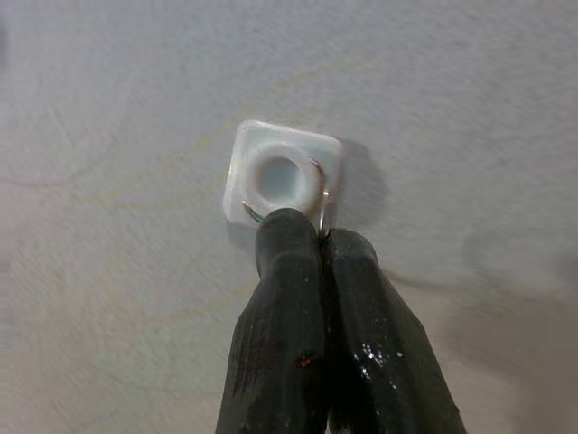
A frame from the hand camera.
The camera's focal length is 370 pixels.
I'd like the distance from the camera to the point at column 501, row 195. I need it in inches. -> 5.4 inches.
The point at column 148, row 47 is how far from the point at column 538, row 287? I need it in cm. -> 18.6 centimetres.
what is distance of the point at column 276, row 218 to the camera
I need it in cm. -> 11.2 centimetres.
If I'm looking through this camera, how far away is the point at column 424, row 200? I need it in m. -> 0.143 metres.
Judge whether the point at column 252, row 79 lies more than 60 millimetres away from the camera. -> Yes.
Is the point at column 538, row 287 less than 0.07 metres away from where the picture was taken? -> No.
